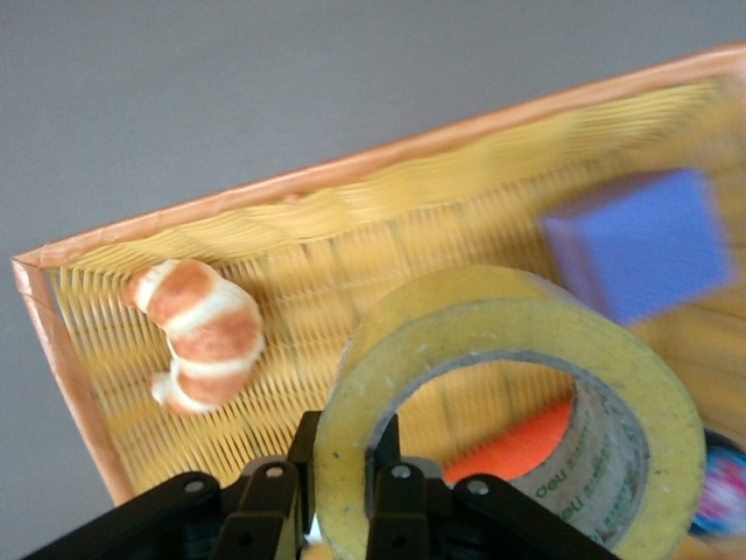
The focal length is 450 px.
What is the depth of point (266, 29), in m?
0.274
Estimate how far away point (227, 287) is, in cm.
27.3
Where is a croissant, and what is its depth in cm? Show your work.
Position in the image: (198, 331)
Edges: (179, 260), (221, 405)
Span in the image = sqrt((221 - 179)**2 + (405 - 260)**2) = 151 px
Actual span ~ 9.2 cm
Depth = focal length * actual span / span in the image = 450 * 9.2 / 151 = 27.4 cm
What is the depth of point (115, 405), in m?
0.277
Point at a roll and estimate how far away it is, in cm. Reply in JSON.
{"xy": [513, 397], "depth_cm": 30.5}
